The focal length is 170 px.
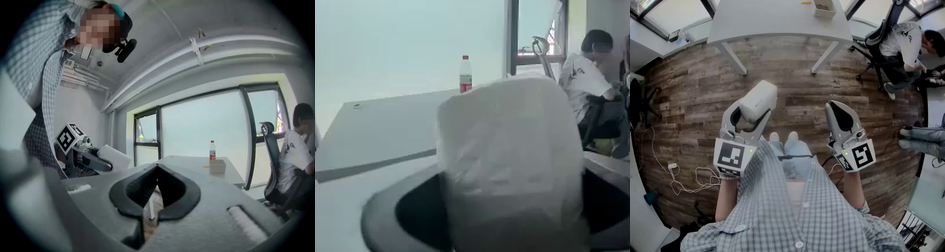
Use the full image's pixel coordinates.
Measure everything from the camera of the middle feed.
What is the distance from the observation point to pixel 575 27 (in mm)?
1579

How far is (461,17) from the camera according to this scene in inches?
48.54

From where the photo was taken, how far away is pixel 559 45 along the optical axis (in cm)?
185.4

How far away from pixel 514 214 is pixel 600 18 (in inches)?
103.74

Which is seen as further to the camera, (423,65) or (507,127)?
(423,65)

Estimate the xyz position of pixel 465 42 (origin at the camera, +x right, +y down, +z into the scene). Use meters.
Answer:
(-0.081, -0.677, 1.340)

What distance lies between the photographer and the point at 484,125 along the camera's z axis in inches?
3.40

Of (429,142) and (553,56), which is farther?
(553,56)

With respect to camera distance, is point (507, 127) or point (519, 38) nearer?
point (507, 127)

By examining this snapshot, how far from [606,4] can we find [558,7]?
865 millimetres

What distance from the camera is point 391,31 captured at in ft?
3.513

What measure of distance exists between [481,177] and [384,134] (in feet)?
1.854

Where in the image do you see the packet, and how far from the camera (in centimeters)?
(511, 180), 8.4 centimeters

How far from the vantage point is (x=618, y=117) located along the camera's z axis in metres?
1.081

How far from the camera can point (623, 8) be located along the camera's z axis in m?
1.536

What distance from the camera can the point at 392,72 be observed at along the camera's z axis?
47.16 inches

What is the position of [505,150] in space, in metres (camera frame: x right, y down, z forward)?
(0.015, 0.012, 0.083)

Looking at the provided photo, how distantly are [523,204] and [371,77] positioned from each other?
1332 mm
